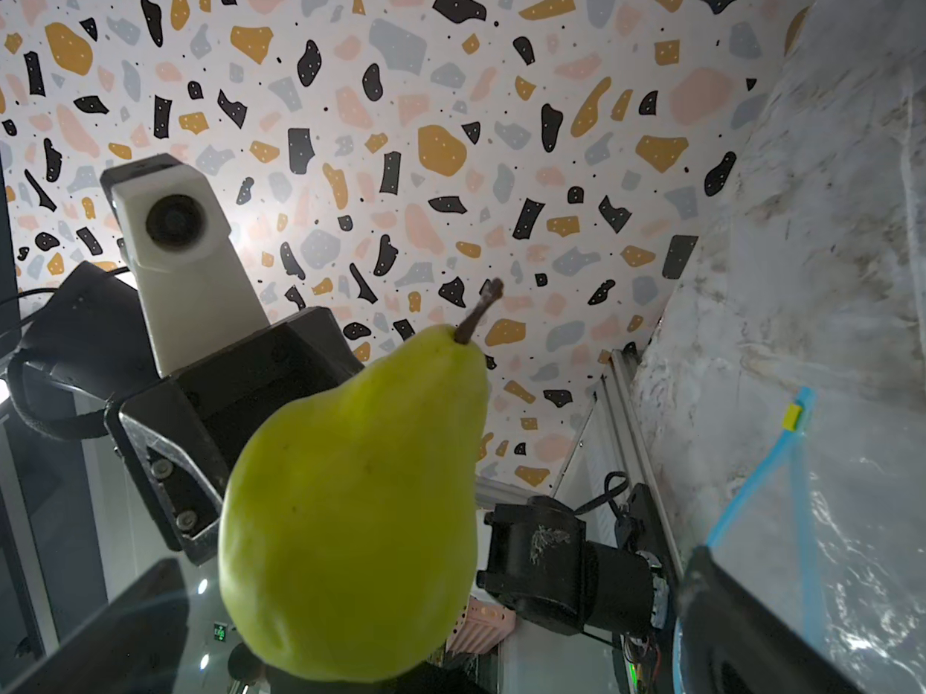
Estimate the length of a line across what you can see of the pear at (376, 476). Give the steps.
Real size ≈ 5.4 cm
Edges: (236, 463), (473, 486)
Size in pixels = √((473 - 236)² + (486 - 463)²) = 238 px
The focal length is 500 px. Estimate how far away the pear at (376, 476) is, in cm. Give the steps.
Distance from the camera = focal length × real size / size in pixels = 500 × 5.4 / 238 = 11.3 cm
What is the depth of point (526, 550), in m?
0.406
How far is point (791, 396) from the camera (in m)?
0.342
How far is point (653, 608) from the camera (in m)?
0.409
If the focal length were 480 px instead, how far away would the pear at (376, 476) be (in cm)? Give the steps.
Distance from the camera = focal length × real size / size in pixels = 480 × 5.4 / 238 = 10.9 cm
